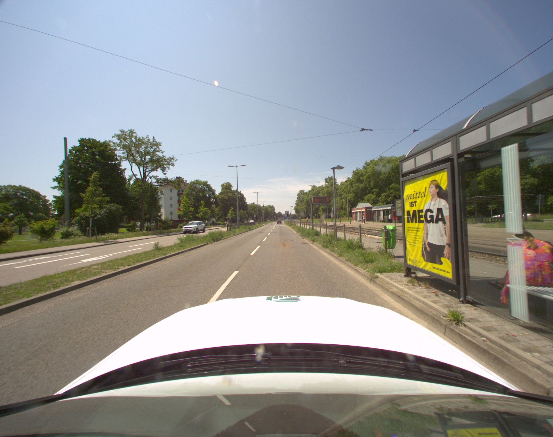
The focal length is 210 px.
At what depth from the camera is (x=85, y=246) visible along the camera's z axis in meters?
15.3

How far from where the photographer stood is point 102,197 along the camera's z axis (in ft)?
61.7

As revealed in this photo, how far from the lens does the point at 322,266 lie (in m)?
6.52

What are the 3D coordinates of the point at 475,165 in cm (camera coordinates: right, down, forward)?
(426, -112, 451)

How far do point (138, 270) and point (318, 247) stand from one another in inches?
304

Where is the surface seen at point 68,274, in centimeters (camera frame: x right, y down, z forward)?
(-590, 157, 576)

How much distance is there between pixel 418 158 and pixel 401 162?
57 centimetres

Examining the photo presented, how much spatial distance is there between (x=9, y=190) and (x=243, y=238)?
81422mm

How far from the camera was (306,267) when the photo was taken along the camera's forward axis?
6504 mm

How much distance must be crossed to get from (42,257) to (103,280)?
30.6 ft

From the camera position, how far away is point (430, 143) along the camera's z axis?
3.87 metres

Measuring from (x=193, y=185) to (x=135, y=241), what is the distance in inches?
1639

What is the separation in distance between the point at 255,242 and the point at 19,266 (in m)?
10.7

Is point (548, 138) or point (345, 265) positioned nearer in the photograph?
point (548, 138)

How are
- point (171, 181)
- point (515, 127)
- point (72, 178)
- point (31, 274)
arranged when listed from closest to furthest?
1. point (515, 127)
2. point (31, 274)
3. point (72, 178)
4. point (171, 181)

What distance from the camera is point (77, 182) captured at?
26.5 metres

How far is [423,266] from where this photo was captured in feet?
12.6

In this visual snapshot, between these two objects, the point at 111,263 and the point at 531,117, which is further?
the point at 111,263

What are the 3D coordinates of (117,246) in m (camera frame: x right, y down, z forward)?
(-12.08, 2.12, 15.30)

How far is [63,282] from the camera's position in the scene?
490cm

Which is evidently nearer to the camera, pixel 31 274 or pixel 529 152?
pixel 529 152

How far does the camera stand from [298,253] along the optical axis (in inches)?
367

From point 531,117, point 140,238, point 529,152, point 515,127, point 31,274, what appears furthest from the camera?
point 140,238
